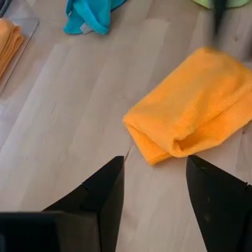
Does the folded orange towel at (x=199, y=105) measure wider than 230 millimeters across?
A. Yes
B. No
B. No
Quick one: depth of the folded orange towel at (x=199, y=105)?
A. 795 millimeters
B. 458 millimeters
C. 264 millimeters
C. 264 millimeters
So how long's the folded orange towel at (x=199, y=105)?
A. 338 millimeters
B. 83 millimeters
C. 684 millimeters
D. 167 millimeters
D. 167 millimeters
